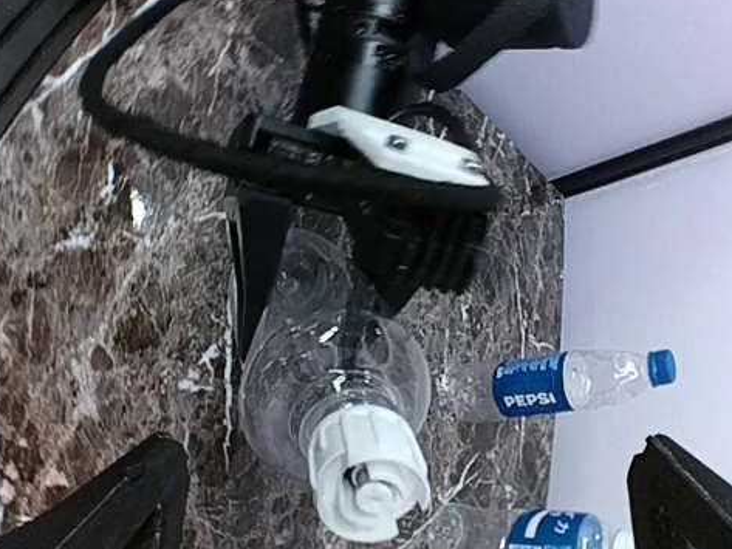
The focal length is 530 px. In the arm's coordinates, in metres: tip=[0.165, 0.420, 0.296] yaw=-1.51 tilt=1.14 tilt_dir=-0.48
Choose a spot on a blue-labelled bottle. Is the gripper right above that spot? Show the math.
Blue-labelled bottle: pixel (581, 379)
Going straight down, the gripper lands at: (73, 420)
Error right in the image ≈ 0.350 m
Error up in the image ≈ 0.052 m
Image right, in the arm's axes = (cos(yaw), sin(yaw)) = (cos(-1.51), sin(-1.51)) = (0.061, -0.998)
Image up, in the arm's axes = (-sin(yaw), cos(yaw)) = (0.998, 0.061)
Move = error right × image right + error up × image up = 0.350 × (0.061, -0.998) + 0.052 × (0.998, 0.061) = (0.073, -0.346) m
Target = tip + move = (0.165, 0.420) + (0.073, -0.346) = (0.238, 0.074) m
Length of the move = √(0.073² + (-0.346)²) = 0.354 m
Lined up (within 0.02 m)? 0.354 ≥ 0.02, so no
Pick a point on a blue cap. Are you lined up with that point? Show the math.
Blue cap: pixel (663, 371)
Going straight down, the gripper lands at: (73, 420)
Error right in the image ≈ 0.362 m
Error up in the image ≈ 0.047 m
Image right, in the arm's axes = (cos(yaw), sin(yaw)) = (cos(-1.51), sin(-1.51)) = (0.061, -0.998)
Image up, in the arm's axes = (-sin(yaw), cos(yaw)) = (0.998, 0.061)
Move = error right × image right + error up × image up = 0.362 × (0.061, -0.998) + 0.047 × (0.998, 0.061) = (0.069, -0.358) m
Target = tip + move = (0.165, 0.420) + (0.069, -0.358) = (0.234, 0.062) m
Length of the move = √(0.069² + (-0.358)²) = 0.365 m
Lined up (within 0.02 m)? 0.365 ≥ 0.02, so no
